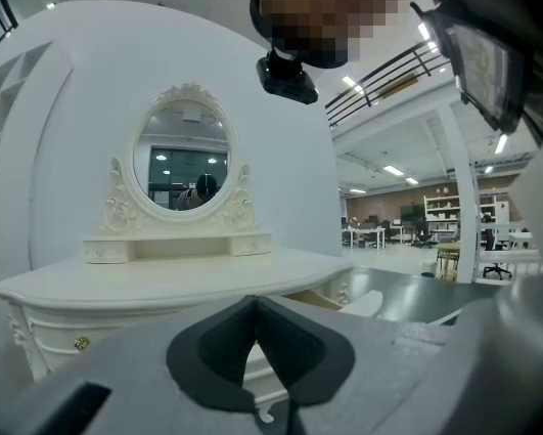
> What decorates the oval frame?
carved floral scrollwork
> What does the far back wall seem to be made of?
It seems to be made of brown brick.
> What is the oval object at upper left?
a mirror
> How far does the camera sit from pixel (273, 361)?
7.9 cm
